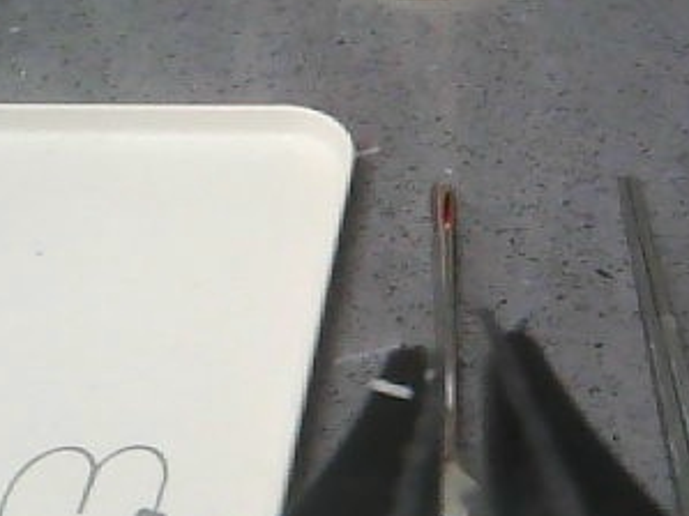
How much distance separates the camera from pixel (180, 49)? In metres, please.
It's 0.530 metres away.
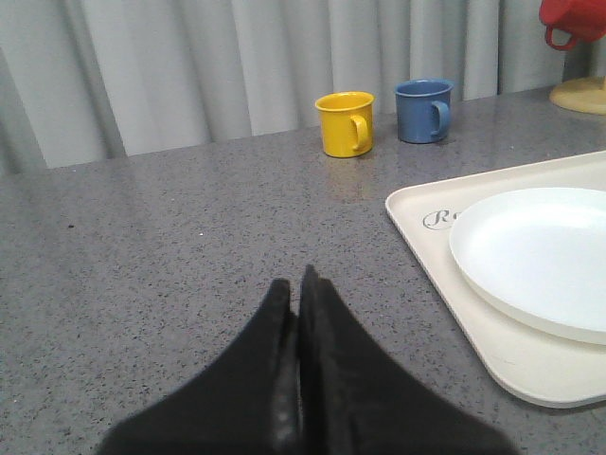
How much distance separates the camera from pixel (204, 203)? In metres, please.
It's 0.544 metres away.
